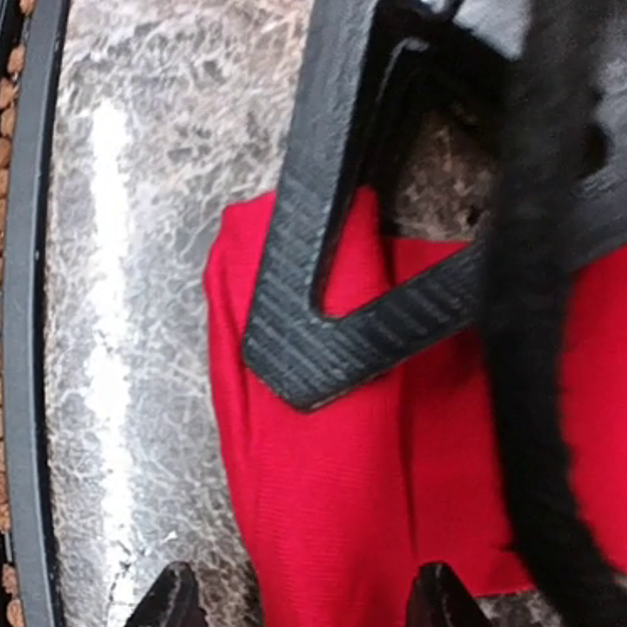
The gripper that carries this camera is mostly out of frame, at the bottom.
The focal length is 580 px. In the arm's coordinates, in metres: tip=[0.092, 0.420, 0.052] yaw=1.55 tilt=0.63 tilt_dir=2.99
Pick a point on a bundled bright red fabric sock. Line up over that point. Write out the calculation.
Bundled bright red fabric sock: pixel (358, 491)
Spot straight below the gripper: (305, 578)
Gap right in the image: about 0.010 m
Gap up in the image: about 0.014 m
Image right, in the arm's axes = (cos(yaw), sin(yaw)) = (cos(1.55), sin(1.55)) = (0.021, 1.000)
Image up, in the arm's axes = (-sin(yaw), cos(yaw)) = (-1.000, 0.021)
Move = gap right * image right + gap up * image up = 0.010 * (0.021, 1.000) + 0.014 * (-1.000, 0.021) = (-0.014, 0.010) m
Target = tip + move = (0.092, 0.420) + (-0.014, 0.010) = (0.078, 0.430) m
Distance to move = sqrt((-0.014)^2 + 0.010^2) = 0.017 m
Lined up before moving (within 0.02 m)? 0.017 < 0.02, so yes
